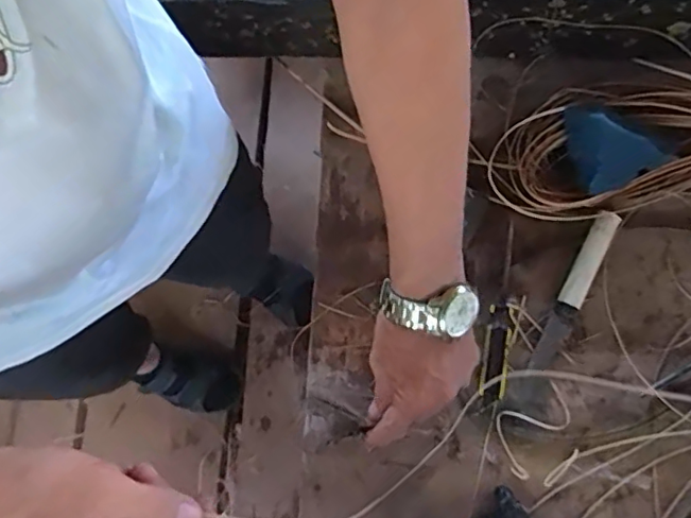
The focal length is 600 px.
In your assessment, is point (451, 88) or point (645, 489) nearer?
point (451, 88)

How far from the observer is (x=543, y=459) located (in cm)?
54.4

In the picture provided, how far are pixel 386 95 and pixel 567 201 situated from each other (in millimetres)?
247

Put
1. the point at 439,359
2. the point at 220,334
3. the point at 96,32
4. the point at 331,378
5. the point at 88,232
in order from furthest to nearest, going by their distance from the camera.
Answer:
the point at 220,334
the point at 331,378
the point at 439,359
the point at 88,232
the point at 96,32

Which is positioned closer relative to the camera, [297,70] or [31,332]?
[31,332]

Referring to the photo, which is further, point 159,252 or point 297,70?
point 297,70

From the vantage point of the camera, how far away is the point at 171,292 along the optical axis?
1284mm

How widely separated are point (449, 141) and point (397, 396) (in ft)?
0.681

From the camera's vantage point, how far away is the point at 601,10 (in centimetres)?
51.0

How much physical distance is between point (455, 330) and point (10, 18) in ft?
1.105

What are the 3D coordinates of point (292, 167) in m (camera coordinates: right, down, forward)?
(-0.114, -0.198, 1.310)

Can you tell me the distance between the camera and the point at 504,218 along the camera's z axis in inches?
22.97

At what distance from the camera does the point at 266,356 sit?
1.231m

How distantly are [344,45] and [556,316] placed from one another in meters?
0.325

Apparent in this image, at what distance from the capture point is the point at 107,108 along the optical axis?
1.207 ft

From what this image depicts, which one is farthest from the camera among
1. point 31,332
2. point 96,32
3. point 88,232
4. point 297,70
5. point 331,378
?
point 297,70

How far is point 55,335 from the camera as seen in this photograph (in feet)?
1.780

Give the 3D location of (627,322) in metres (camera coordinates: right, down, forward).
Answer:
(0.263, 0.059, 0.555)

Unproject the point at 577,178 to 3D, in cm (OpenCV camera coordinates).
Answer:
(21.5, -7.4, 55.3)

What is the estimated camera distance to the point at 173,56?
460 mm

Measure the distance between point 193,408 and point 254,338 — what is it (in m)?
0.183

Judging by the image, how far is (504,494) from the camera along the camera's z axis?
0.526 meters

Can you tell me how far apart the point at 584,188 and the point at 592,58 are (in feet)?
0.463
